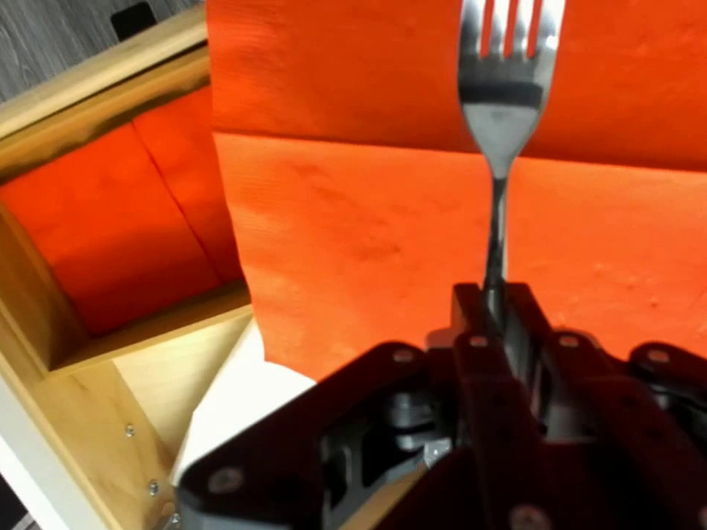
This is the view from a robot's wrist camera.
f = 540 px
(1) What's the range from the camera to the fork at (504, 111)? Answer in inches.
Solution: ~6.0 inches
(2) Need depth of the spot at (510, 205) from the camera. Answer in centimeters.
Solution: ~21.1 centimeters
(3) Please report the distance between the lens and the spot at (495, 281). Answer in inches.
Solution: ~6.5 inches
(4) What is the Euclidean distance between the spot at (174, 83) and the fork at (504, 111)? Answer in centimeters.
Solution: ~25.7 centimeters
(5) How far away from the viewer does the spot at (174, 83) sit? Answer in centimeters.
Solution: ~34.6 centimeters
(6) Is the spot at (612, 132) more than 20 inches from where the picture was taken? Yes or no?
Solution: no
